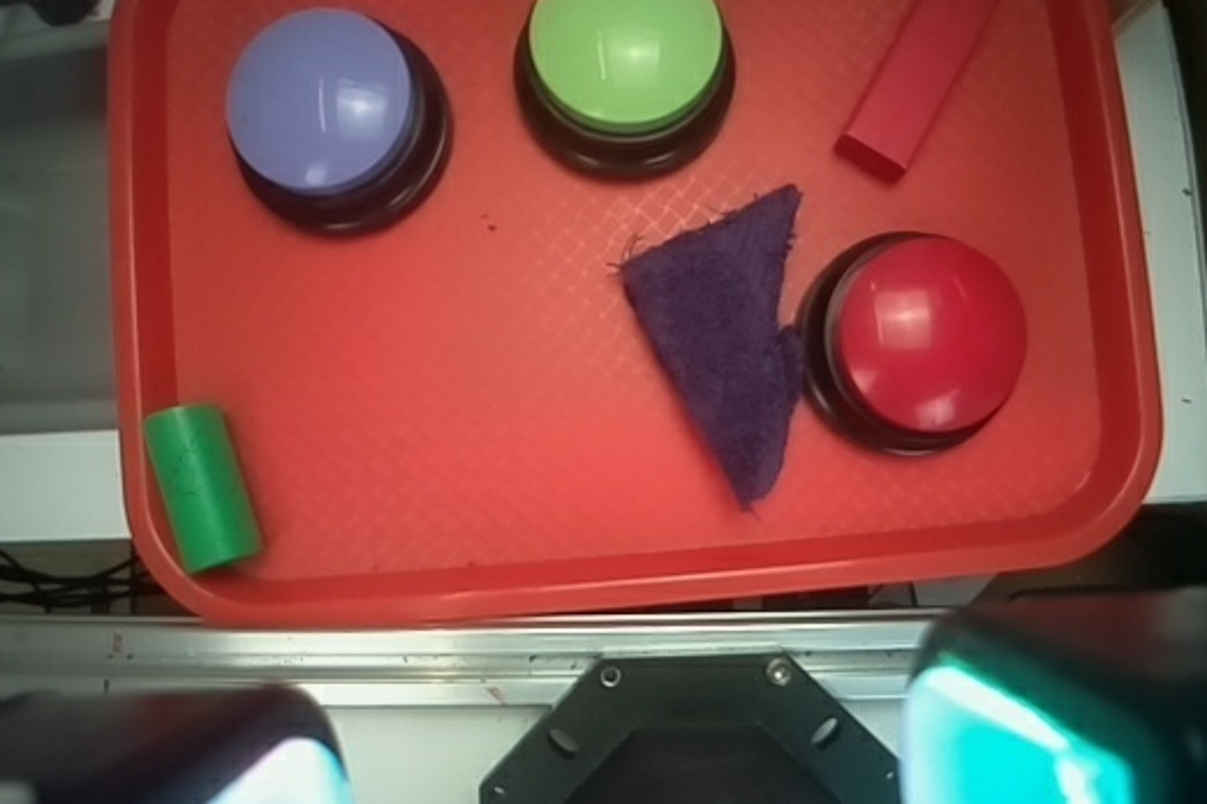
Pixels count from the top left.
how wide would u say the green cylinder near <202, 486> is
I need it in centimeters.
2.9 centimeters.
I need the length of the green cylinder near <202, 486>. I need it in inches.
2.4 inches.
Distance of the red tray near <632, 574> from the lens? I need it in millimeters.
296 millimeters.
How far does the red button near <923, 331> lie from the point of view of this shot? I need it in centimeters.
27.8 centimeters.
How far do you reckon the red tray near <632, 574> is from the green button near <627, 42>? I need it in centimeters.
19.9 centimeters.
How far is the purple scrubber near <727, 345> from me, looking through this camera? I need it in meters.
0.288 meters.
